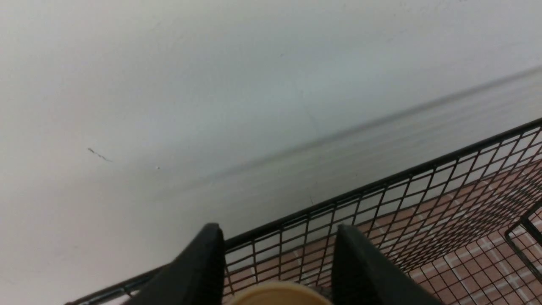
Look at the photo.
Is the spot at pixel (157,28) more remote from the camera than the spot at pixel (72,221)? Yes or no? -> No
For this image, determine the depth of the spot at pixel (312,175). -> About 28.8 cm
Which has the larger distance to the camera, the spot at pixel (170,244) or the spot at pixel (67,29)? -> The spot at pixel (170,244)
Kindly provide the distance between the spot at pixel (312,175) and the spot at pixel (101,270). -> About 17.4 cm
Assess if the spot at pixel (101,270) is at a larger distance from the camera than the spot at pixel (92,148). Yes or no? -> Yes
